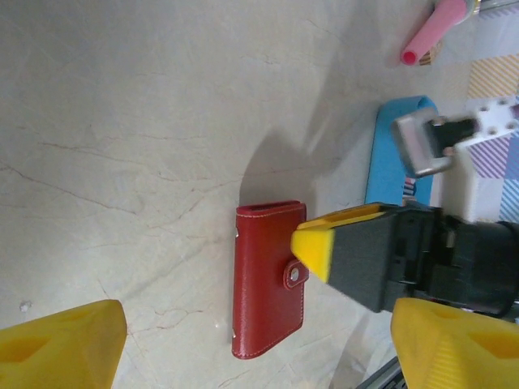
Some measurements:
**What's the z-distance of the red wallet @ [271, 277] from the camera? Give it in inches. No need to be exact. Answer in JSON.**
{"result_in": 9}

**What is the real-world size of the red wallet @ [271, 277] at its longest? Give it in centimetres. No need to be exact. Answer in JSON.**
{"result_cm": 11}

